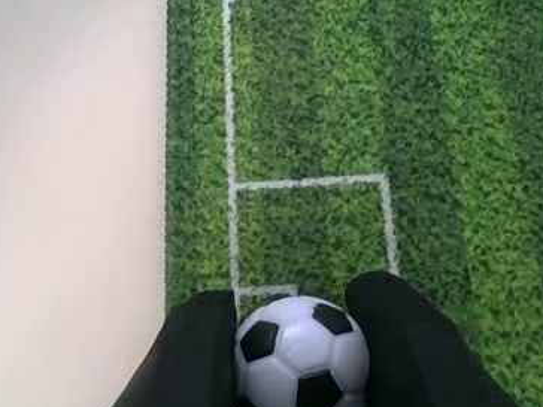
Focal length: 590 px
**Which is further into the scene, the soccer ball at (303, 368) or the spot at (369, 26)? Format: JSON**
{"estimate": "spot at (369, 26)"}

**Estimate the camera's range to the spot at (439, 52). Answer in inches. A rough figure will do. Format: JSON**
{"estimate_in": 5}

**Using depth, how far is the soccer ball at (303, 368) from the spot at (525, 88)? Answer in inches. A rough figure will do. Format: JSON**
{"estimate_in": 3}

